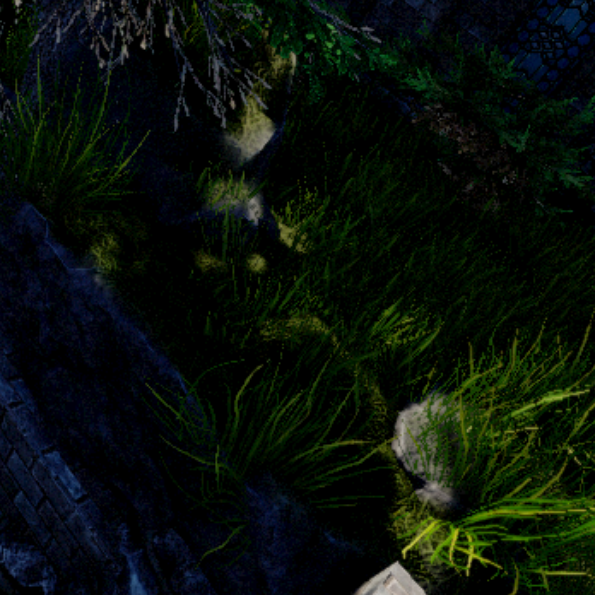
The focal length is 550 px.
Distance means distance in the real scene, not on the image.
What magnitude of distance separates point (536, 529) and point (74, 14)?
4.16 metres

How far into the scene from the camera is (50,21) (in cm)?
331

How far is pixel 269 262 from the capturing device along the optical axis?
4.36 metres

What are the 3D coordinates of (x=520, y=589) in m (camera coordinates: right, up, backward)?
(1.14, -1.54, -2.95)

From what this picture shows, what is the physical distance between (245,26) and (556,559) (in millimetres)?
4633

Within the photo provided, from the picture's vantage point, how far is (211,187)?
4.16m

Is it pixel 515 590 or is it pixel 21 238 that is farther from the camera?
pixel 21 238

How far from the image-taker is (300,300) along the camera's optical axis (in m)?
4.12

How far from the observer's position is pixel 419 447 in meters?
3.34

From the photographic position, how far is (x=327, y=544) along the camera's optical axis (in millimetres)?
2743

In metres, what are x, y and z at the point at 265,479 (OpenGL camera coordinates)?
(-0.18, -0.93, -2.71)

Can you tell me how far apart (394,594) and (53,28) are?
4002 mm

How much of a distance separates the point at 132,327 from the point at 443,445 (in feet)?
6.78

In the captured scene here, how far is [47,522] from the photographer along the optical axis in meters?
3.10

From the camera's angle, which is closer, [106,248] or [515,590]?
[515,590]

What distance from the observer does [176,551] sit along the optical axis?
2.81m

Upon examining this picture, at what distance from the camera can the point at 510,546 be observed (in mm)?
3027

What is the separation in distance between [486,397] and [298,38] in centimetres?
293

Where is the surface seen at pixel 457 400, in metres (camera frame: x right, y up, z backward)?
(1.02, -0.71, -3.77)

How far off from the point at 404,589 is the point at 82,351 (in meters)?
2.19
